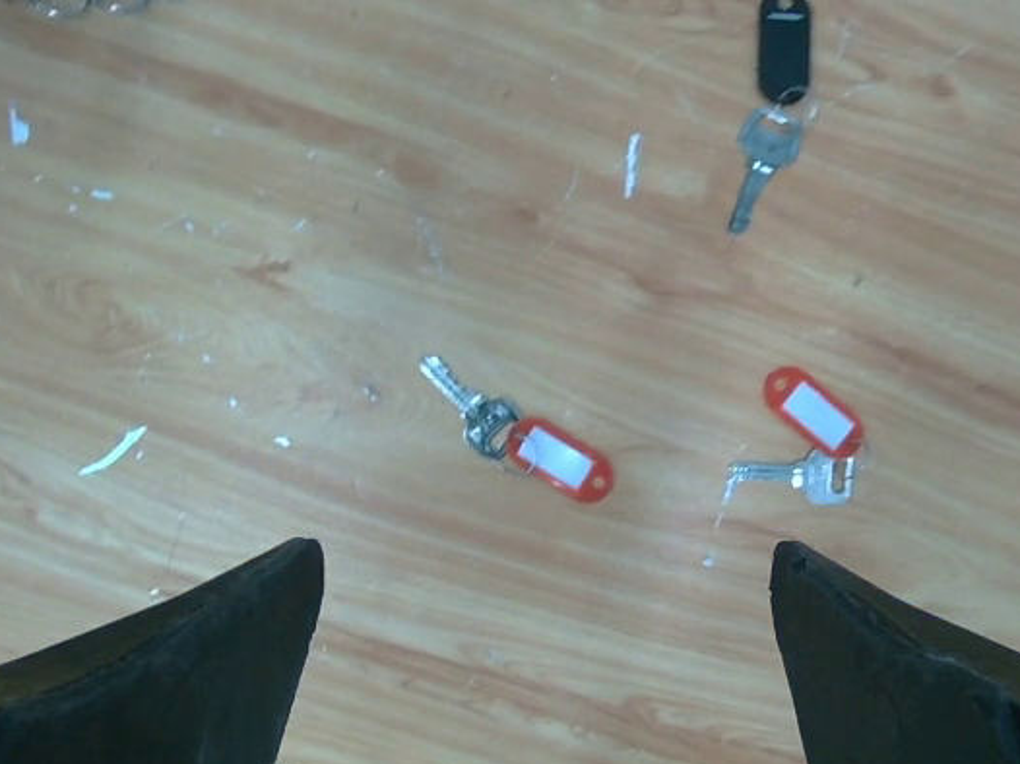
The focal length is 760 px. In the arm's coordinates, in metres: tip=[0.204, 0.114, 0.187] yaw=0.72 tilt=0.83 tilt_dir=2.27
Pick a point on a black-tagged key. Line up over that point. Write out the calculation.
Black-tagged key: at (790, 30)
Going straight down, the gripper lands at: (547, 490)
Error right in the picture ≈ 0.099 m
Error up in the picture ≈ 0.191 m
Picture right, in the arm's axes = (cos(yaw), sin(yaw)) = (cos(0.72), sin(0.72)) = (0.752, 0.659)
Picture up, in the arm's axes = (-sin(yaw), cos(yaw)) = (-0.659, 0.752)
Move = error right · picture right + error up · picture up = 0.099 · (0.752, 0.659) + 0.191 · (-0.659, 0.752) = (-0.051, 0.209) m
Target = tip + move = (0.204, 0.114) + (-0.051, 0.209) = (0.153, 0.323) m
Distance to move = √((-0.051)² + 0.209²) = 0.215 m
Lined up to begin with (within 0.02 m)? 0.215 ≥ 0.02, so no
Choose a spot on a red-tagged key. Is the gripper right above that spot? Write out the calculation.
Red-tagged key: at (796, 396)
Going straight down, the gripper lands at: (547, 490)
Error right in the picture ≈ 0.105 m
Error up in the picture ≈ 0.041 m
Picture right, in the arm's axes = (cos(yaw), sin(yaw)) = (cos(0.72), sin(0.72)) = (0.752, 0.659)
Picture up, in the arm's axes = (-sin(yaw), cos(yaw)) = (-0.659, 0.752)
Move = error right · picture right + error up · picture up = 0.105 · (0.752, 0.659) + 0.041 · (-0.659, 0.752) = (0.052, 0.100) m
Target = tip + move = (0.204, 0.114) + (0.052, 0.100) = (0.256, 0.214) m
Distance to move = √(0.052² + 0.100²) = 0.113 m
Lined up (within 0.02 m)? 0.113 ≥ 0.02, so no
